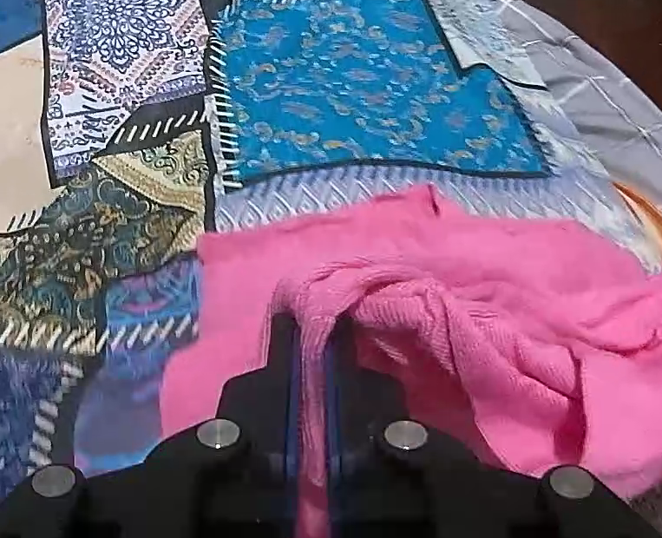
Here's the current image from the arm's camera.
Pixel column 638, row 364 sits 0.133 m from the camera.
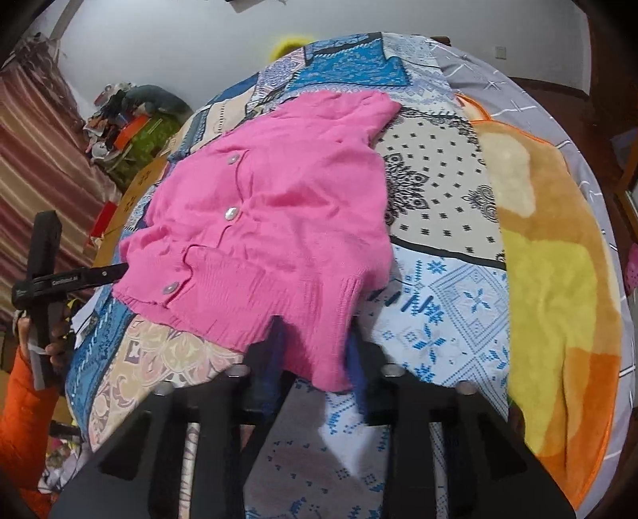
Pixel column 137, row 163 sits 1.264 m from the camera.
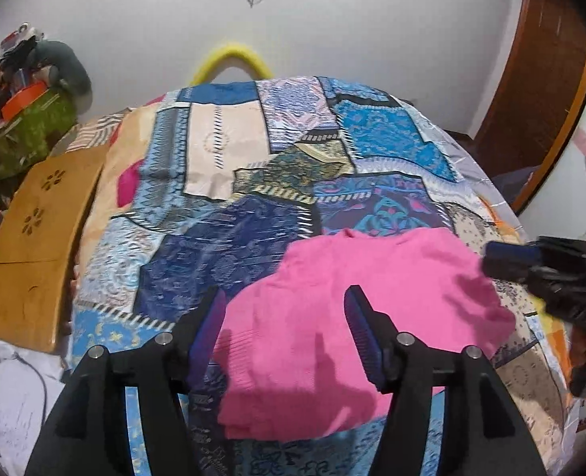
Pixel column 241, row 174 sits 0.436 m from the camera.
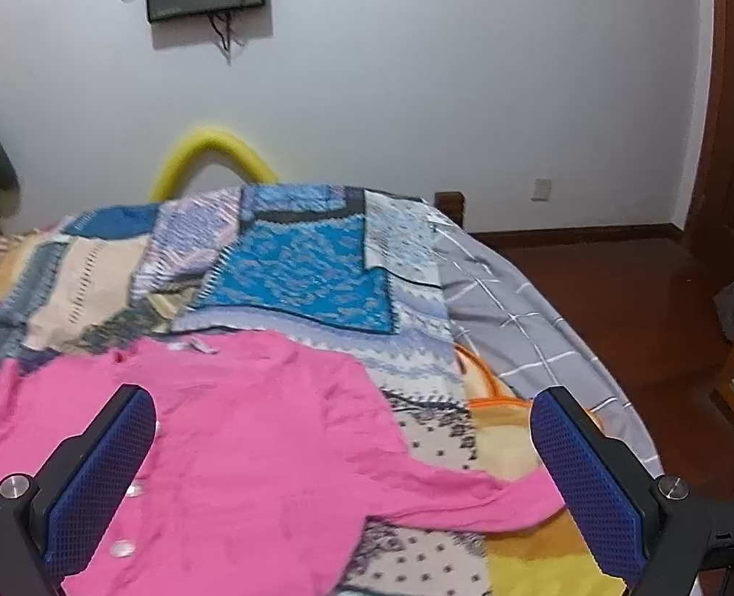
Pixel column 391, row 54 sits 1.363 m from the camera.
